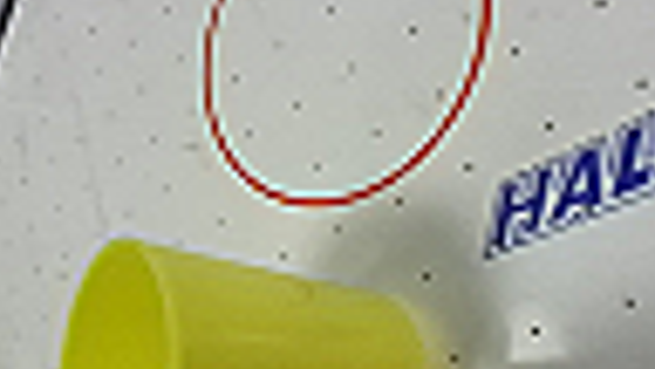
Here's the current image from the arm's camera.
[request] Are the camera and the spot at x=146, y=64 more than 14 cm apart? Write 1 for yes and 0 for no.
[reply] 1
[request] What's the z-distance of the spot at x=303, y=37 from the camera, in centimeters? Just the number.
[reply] 23.7
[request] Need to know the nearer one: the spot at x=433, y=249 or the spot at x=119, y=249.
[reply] spot at x=119, y=249
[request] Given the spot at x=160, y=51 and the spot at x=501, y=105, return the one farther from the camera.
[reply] spot at x=160, y=51
